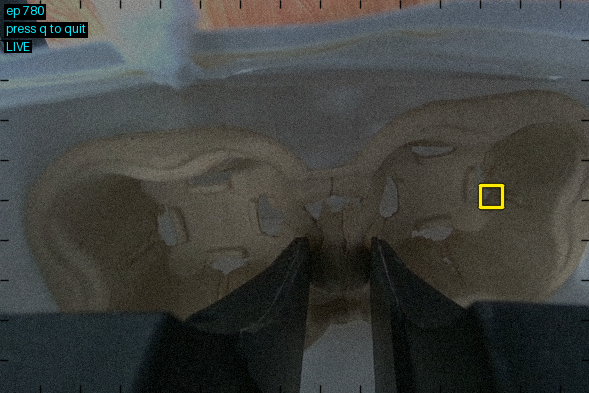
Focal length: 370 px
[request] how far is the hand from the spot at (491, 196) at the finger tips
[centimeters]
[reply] About 8.1 cm.
